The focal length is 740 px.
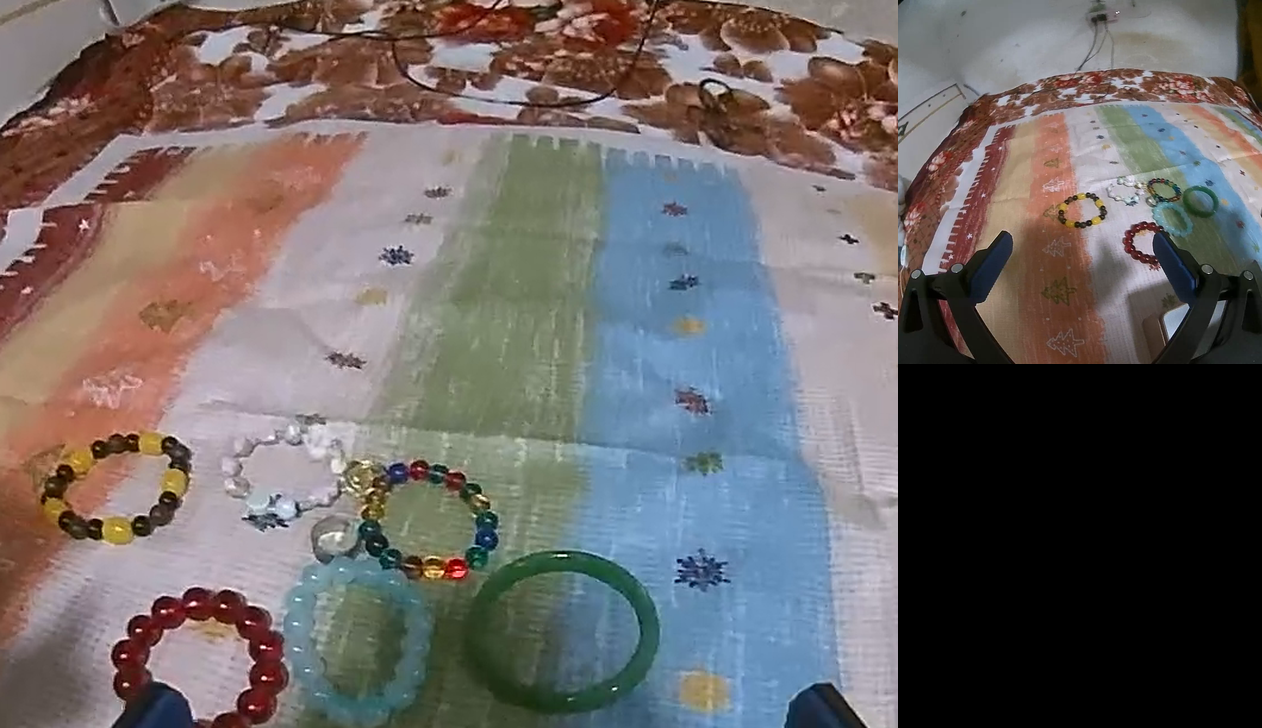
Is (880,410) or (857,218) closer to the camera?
(880,410)

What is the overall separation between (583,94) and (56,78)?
781 millimetres

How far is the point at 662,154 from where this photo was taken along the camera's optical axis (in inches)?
25.41

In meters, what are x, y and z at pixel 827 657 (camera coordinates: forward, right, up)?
(0.244, 0.150, -0.111)

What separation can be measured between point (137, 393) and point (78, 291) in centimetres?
15.9

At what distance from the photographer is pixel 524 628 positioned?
0.267m

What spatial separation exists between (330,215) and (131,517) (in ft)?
0.999

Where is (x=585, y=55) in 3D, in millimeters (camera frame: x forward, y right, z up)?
(853, 162, 393)

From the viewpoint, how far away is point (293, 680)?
0.249m

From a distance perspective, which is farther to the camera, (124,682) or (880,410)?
(880,410)

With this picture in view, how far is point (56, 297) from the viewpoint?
494 millimetres

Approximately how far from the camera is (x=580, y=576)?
285 millimetres

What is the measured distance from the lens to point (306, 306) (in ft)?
1.491

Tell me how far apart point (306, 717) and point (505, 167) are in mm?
489

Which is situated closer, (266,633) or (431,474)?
(266,633)

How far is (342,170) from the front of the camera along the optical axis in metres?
0.626

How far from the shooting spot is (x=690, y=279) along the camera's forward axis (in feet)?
1.534

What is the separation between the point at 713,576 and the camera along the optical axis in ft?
0.918

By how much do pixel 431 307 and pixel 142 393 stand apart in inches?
7.01

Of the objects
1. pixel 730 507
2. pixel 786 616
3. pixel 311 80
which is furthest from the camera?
pixel 311 80

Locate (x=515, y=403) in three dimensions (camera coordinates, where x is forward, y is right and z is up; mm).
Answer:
(373, 34, -20)

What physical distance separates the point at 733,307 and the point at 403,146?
357 mm

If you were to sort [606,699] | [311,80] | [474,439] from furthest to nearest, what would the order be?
[311,80] > [474,439] > [606,699]
